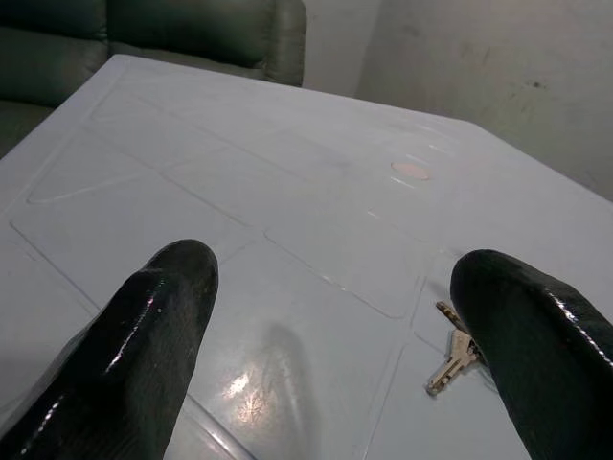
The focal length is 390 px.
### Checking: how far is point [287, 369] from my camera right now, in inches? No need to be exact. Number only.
7

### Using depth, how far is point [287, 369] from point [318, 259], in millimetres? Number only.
95

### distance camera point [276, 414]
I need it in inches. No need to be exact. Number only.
6

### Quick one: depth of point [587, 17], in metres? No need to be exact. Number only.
0.91

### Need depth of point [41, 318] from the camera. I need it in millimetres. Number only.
168

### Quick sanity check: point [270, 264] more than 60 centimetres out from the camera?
no

